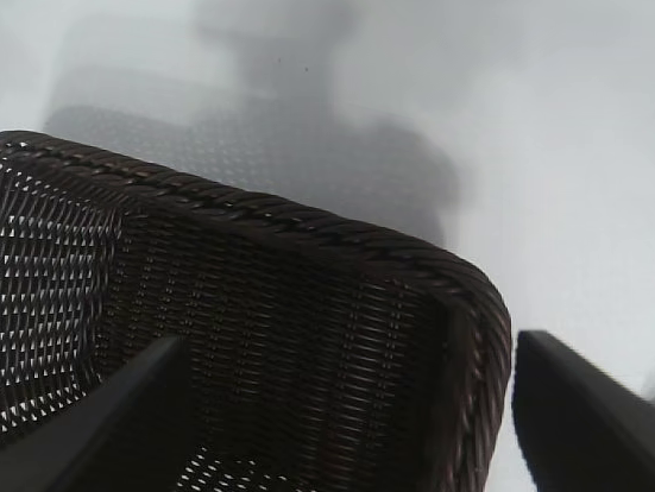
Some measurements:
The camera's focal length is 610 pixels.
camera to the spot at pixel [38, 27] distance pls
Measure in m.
0.42

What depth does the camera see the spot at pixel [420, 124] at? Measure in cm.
33

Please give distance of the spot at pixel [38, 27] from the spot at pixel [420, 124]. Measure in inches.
11

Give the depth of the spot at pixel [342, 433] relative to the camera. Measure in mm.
339

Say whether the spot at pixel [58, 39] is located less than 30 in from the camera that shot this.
yep

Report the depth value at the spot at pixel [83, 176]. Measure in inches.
12

